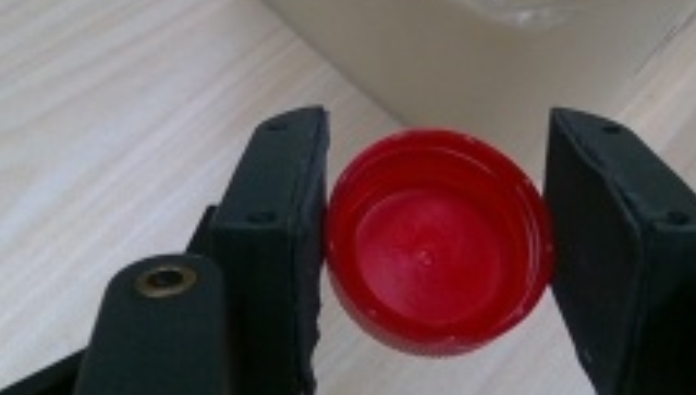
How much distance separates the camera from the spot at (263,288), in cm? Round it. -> around 8cm
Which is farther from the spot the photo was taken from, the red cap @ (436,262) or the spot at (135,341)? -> the red cap @ (436,262)
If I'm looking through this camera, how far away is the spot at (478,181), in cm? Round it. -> around 9cm
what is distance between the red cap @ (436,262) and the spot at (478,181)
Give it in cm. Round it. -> around 1cm
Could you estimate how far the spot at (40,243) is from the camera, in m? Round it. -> around 0.20m
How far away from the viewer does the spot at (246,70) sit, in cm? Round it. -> around 23cm
